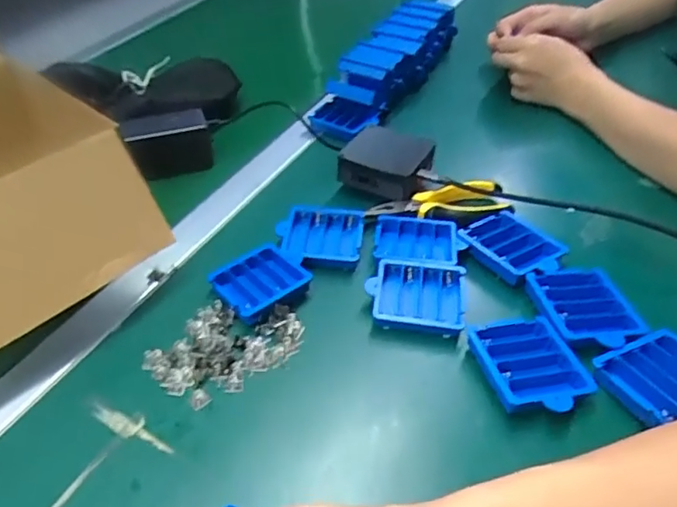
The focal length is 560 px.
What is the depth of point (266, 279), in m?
0.475
